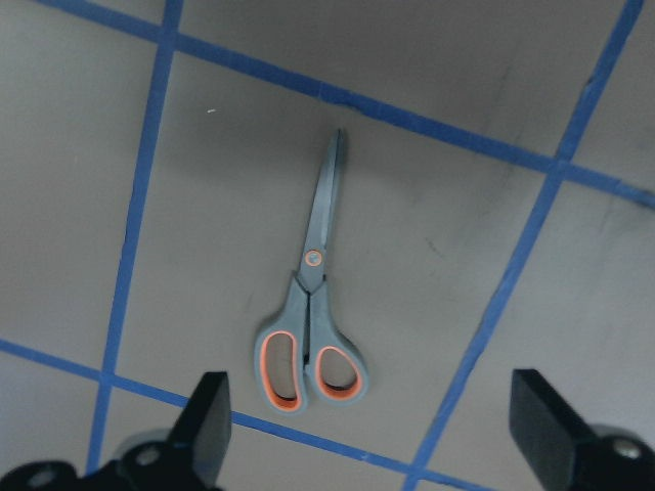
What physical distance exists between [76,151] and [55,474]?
9.18 inches

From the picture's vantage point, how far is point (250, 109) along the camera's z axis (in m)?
0.26

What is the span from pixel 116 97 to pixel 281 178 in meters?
0.10

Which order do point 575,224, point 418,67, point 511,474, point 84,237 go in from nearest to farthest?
1. point 418,67
2. point 575,224
3. point 84,237
4. point 511,474

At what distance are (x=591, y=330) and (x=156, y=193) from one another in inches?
10.95

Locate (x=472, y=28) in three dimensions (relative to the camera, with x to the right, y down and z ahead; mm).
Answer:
(73, -112, 245)

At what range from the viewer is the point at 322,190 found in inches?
10.85

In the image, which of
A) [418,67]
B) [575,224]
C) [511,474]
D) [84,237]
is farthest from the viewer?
[511,474]

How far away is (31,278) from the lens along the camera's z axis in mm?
311

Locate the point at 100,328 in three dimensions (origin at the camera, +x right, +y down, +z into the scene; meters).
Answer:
(-0.156, 0.057, 0.320)

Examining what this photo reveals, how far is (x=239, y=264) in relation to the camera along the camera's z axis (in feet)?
0.96

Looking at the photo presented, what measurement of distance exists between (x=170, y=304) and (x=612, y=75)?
0.29 meters

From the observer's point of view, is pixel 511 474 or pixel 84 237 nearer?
pixel 84 237

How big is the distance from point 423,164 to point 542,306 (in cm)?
11.6

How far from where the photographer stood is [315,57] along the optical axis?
254 millimetres

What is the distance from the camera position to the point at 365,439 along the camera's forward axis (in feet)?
1.09

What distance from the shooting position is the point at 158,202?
0.28 meters

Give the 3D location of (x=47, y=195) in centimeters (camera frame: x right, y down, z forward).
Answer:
(-17.6, -3.0, 29.2)

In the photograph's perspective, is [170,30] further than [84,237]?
No

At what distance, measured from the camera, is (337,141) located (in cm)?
26.8

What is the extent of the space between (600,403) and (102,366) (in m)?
0.34

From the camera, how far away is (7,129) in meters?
0.28
